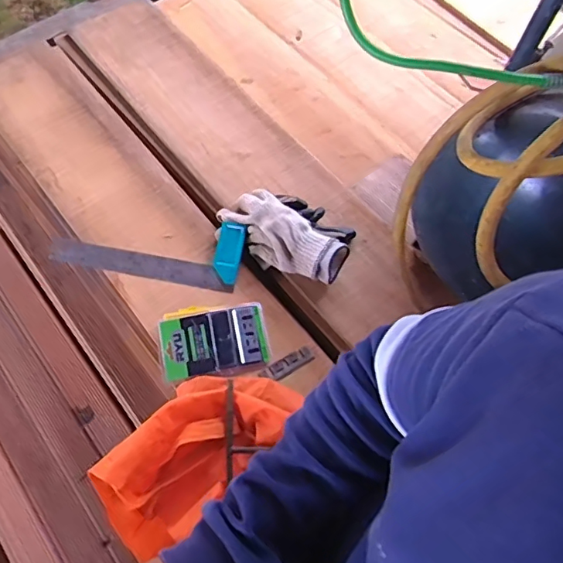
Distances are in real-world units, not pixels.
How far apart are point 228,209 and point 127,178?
0.657ft

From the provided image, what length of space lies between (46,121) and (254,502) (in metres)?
0.839

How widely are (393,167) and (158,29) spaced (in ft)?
1.919

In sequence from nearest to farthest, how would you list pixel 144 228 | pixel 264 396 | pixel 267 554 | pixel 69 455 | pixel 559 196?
pixel 267 554 → pixel 559 196 → pixel 264 396 → pixel 144 228 → pixel 69 455

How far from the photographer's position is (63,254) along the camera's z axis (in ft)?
2.651

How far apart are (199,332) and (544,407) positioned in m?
0.583

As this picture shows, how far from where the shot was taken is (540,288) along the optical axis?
0.806 feet

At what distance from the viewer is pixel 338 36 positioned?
112.3cm

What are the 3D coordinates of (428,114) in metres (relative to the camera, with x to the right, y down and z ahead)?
(0.303, -0.344, 1.050)

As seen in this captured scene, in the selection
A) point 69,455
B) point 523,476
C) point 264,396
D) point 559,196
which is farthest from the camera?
point 69,455

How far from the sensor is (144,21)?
1078 mm

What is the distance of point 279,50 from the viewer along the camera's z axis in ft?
3.585

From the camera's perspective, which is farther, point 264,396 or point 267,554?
point 264,396

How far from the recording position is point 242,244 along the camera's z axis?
0.808 meters

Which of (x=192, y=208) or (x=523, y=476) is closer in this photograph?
(x=523, y=476)

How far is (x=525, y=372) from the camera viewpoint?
0.727 feet

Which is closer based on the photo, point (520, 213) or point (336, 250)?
point (520, 213)

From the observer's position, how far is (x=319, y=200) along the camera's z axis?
85.9cm

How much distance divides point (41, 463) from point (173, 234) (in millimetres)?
515

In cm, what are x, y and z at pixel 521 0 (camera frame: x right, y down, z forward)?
(52.8, -61.8, 111.8)

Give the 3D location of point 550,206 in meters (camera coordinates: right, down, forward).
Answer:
(0.276, -0.077, 0.523)

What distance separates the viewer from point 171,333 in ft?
2.464

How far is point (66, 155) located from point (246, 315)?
46.4 cm
